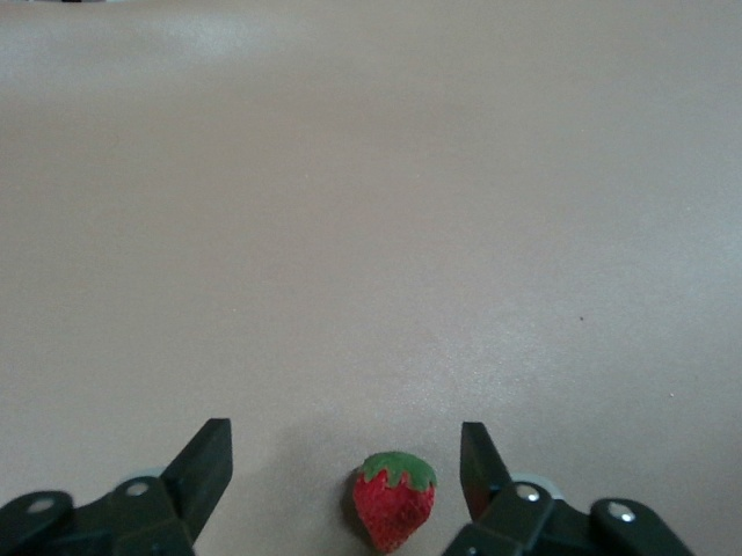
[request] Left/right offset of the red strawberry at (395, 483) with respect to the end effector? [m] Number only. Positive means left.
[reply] -0.018
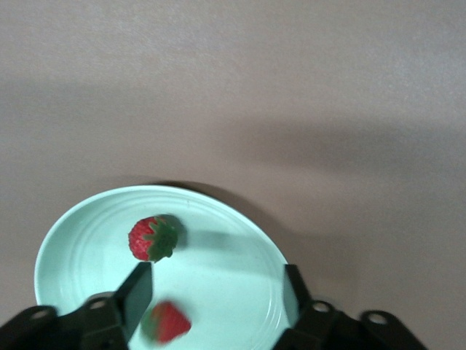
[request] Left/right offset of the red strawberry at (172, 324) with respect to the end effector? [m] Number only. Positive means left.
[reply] 0.041
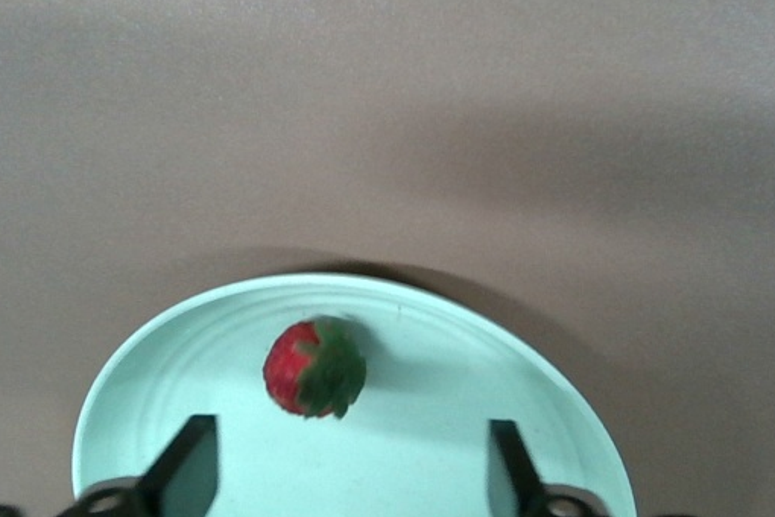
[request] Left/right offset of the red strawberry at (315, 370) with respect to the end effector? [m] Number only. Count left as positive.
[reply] 0.012
